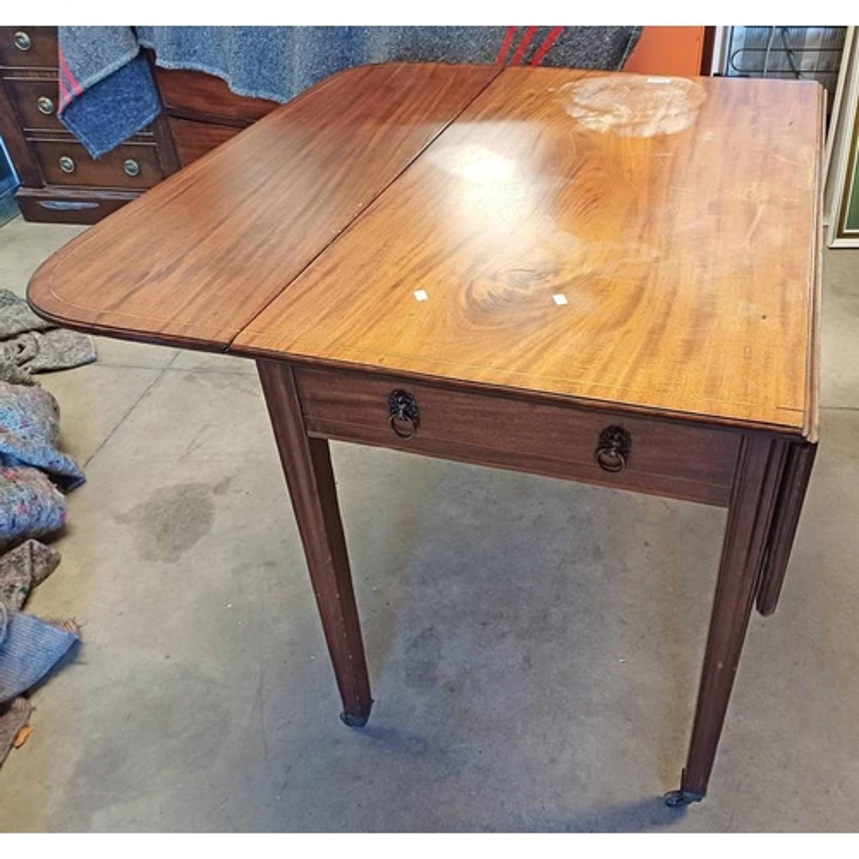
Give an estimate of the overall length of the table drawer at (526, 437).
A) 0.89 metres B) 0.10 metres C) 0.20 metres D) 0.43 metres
D
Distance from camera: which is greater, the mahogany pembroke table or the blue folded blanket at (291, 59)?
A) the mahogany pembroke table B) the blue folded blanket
B
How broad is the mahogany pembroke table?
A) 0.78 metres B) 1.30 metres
A
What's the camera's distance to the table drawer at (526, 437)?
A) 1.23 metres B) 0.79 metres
A
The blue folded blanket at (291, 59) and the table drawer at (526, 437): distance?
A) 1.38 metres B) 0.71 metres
A
